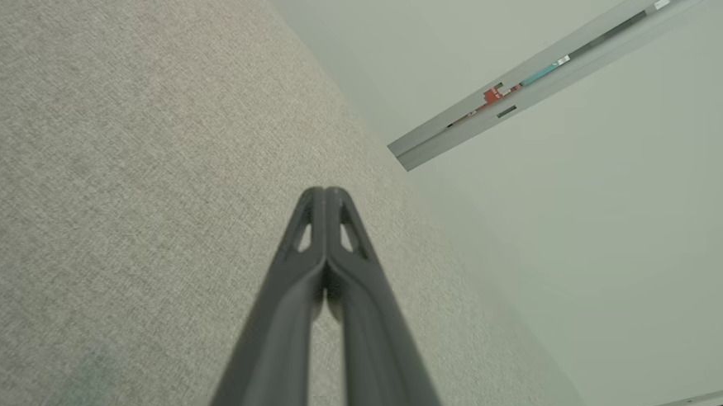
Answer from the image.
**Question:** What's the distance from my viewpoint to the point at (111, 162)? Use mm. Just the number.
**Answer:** 169

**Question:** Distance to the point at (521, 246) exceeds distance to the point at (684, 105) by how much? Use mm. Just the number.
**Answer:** 206

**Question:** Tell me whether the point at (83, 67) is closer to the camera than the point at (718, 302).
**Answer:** Yes

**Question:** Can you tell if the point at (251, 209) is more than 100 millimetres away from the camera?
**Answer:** Yes

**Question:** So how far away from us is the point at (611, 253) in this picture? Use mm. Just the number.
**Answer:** 920

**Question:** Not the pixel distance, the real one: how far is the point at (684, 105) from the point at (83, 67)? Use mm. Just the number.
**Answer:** 885

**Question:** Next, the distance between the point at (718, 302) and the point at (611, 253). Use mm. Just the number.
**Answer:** 280

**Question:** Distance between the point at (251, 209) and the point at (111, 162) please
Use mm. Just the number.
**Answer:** 80

